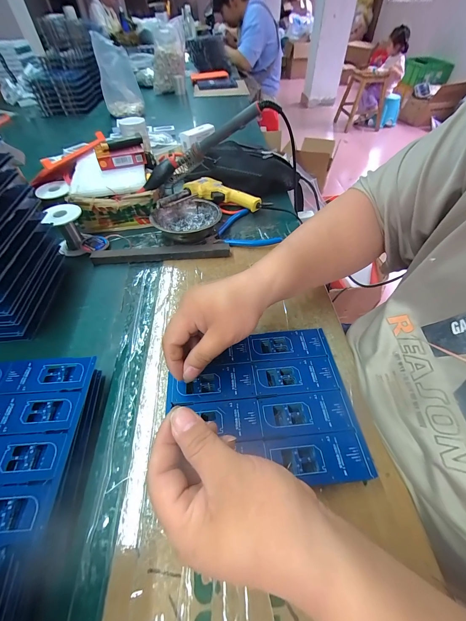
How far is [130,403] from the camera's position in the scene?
0.30 m

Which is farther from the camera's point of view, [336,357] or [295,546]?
[336,357]

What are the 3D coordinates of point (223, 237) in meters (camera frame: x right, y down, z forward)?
(-0.018, -0.136, 0.483)

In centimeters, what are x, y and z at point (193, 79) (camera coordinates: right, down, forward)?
(-19.6, -113.6, 127.9)

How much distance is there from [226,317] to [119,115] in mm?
1088

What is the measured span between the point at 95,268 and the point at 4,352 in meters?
0.18

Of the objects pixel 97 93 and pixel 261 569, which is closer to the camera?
pixel 261 569

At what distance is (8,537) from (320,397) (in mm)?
290

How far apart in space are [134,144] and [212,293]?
1.465ft

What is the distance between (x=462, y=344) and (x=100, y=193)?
1.839 feet

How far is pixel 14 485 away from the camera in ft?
0.73

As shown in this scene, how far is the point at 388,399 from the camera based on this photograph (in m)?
0.27

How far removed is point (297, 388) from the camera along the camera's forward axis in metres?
0.28

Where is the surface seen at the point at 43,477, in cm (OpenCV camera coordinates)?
(-16.6, 14.5, 22.7)

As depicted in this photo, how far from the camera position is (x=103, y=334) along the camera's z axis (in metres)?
0.36

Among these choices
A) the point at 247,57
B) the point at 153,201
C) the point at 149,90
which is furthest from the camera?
the point at 247,57

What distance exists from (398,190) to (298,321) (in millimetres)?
191

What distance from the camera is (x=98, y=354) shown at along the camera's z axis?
0.34 m

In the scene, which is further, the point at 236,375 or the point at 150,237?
the point at 150,237

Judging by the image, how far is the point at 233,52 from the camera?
150.0 cm

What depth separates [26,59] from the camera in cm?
110.3

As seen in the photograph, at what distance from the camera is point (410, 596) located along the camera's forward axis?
14.8cm

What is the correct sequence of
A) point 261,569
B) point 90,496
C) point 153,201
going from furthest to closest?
point 153,201
point 90,496
point 261,569
